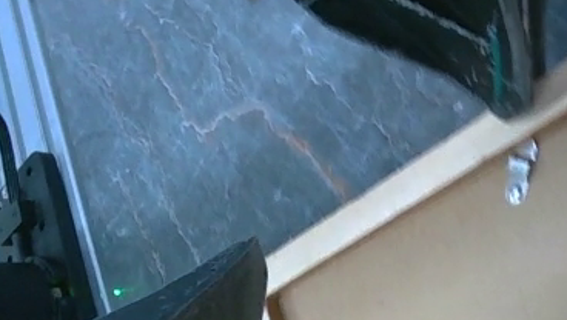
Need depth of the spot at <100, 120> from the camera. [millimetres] Approximately 428 mm
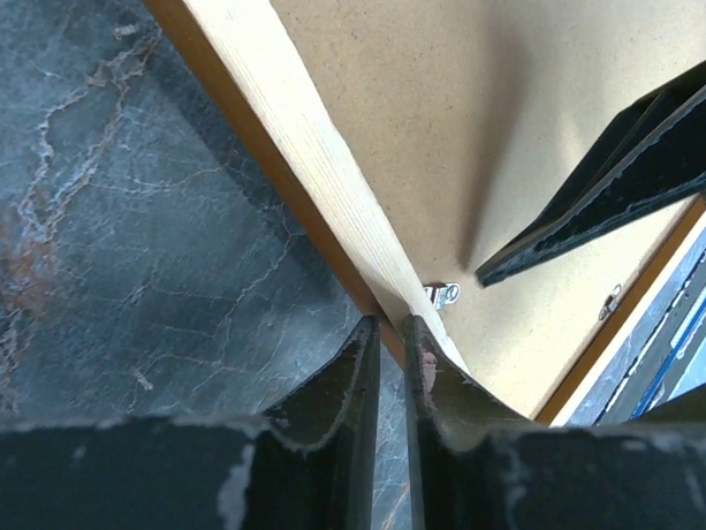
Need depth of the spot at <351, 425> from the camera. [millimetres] Approximately 76 mm
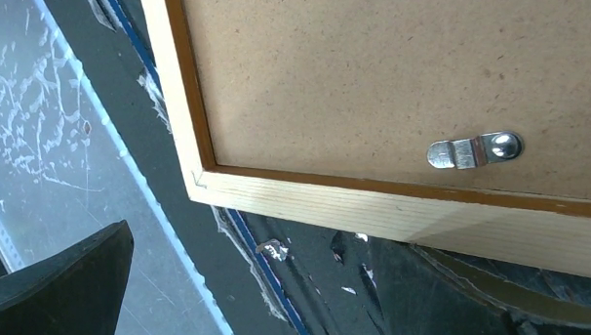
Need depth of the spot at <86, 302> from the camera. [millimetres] Approximately 102 mm
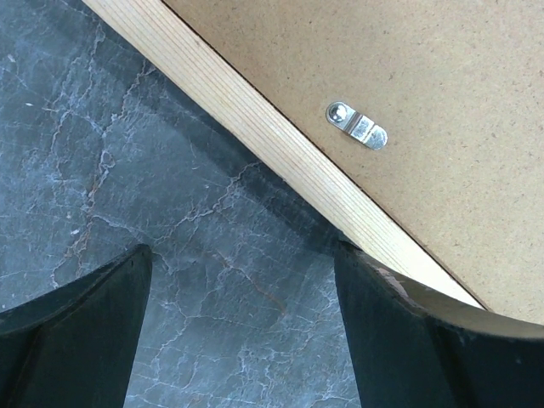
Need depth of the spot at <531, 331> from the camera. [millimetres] Approximately 64 mm
